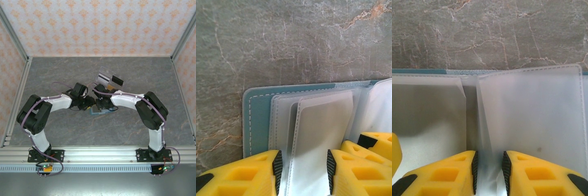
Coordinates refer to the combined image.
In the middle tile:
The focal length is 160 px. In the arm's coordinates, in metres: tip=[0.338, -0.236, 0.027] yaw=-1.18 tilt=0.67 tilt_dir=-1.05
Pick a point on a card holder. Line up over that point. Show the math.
Card holder: at (256, 121)
Going straight down, the gripper lands at: (298, 152)
Error right in the image ~ -0.021 m
Error up in the image ~ 0.026 m
Image right, in the arm's axes = (cos(yaw), sin(yaw)) = (cos(-1.18), sin(-1.18)) = (0.381, -0.925)
Image up, in the arm's axes = (-sin(yaw), cos(yaw)) = (0.925, 0.381)
Move = error right * image right + error up * image up = -0.021 * (0.381, -0.925) + 0.026 * (0.925, 0.381) = (0.016, 0.029) m
Target = tip + move = (0.338, -0.236) + (0.016, 0.029) = (0.354, -0.207) m
Length of the move = sqrt(0.016**2 + 0.029**2) = 0.033 m
Lined up before moving (within 0.02 m)? 0.033 >= 0.02, so no
